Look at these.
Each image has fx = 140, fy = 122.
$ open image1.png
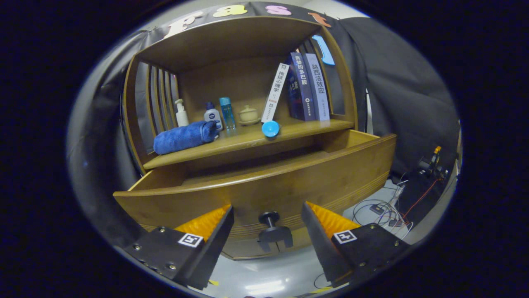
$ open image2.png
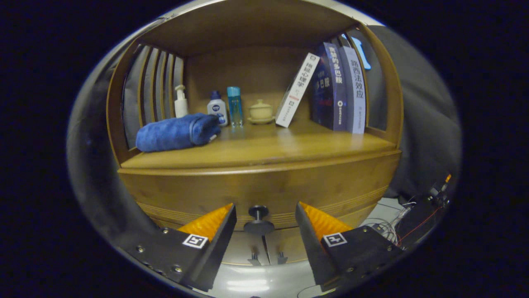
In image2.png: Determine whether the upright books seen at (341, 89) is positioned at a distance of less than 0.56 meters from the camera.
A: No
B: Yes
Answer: B
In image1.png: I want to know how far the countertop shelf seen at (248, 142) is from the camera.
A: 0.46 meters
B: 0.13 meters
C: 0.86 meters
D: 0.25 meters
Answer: D
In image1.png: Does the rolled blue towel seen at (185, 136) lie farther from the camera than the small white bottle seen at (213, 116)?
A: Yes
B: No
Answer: B
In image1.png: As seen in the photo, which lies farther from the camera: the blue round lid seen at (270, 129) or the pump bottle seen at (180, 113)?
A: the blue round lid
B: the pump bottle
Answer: B
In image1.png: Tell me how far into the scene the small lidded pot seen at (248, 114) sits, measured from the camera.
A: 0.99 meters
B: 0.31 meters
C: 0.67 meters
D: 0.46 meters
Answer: D
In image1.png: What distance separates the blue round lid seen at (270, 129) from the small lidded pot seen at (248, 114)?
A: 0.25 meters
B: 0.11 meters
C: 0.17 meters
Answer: A
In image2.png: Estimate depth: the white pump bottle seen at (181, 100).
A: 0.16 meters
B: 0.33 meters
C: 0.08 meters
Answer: B
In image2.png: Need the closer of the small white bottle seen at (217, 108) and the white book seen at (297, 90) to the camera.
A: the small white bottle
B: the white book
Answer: B
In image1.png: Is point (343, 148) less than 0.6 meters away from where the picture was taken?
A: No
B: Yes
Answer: B
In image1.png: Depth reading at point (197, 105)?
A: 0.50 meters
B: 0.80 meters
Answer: A
